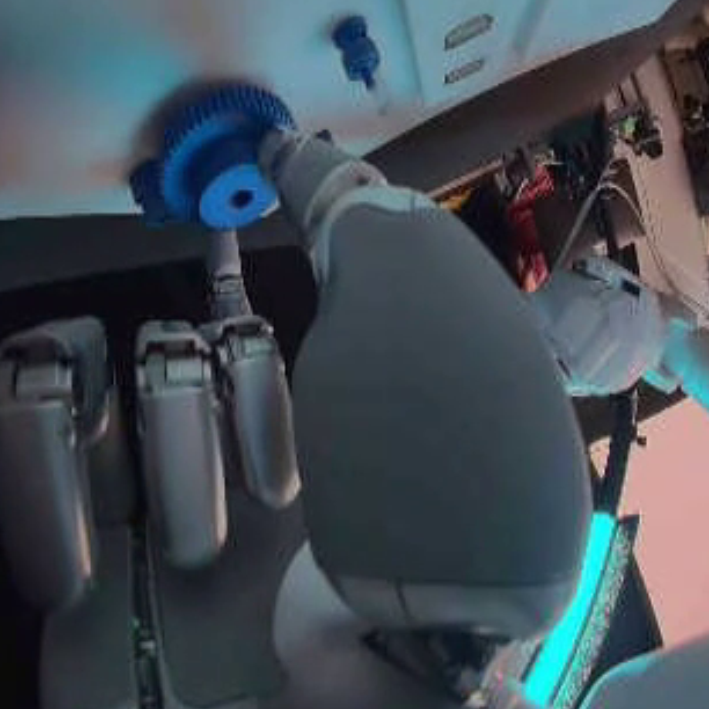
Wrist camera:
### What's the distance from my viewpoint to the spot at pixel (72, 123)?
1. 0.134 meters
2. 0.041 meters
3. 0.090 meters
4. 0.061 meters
4

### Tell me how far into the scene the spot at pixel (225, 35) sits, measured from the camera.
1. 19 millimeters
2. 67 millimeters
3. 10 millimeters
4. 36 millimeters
2

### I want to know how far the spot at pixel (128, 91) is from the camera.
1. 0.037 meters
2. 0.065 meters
2

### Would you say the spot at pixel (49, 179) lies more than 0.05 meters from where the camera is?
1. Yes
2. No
1

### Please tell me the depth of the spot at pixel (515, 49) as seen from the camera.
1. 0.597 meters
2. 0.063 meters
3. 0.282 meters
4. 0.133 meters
4

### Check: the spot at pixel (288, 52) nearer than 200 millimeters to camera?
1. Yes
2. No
1

